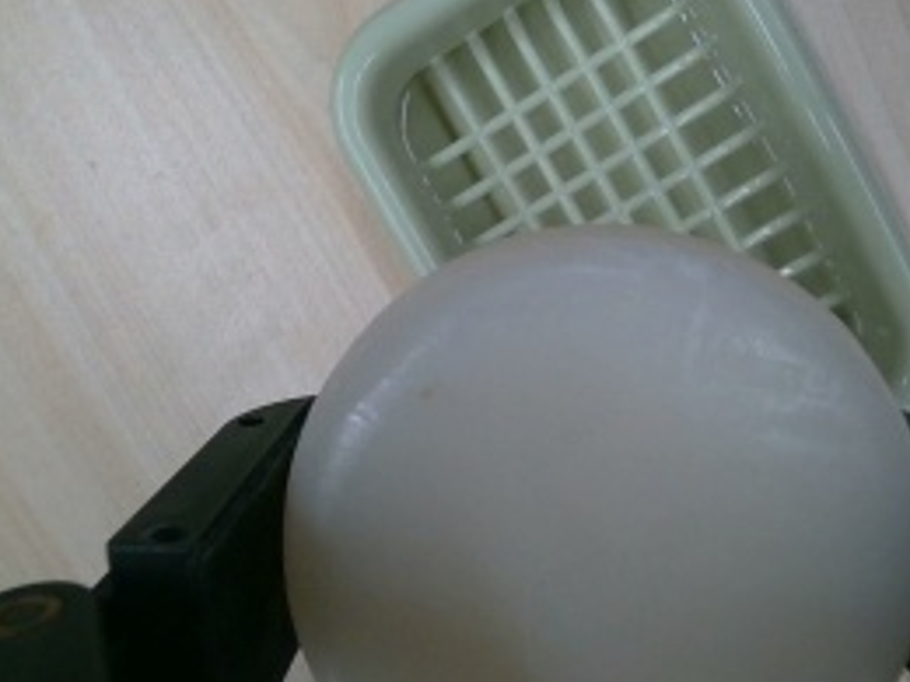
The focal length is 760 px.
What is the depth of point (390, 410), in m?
0.072
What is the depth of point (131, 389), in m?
0.193
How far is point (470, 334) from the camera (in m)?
0.071
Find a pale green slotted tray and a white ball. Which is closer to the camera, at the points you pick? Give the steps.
Pale green slotted tray: at (467, 75), depth ≈ 16.2 cm
White ball: at (600, 515), depth ≈ 7.2 cm
Depths: 7.2 < 16.2
Closer: white ball
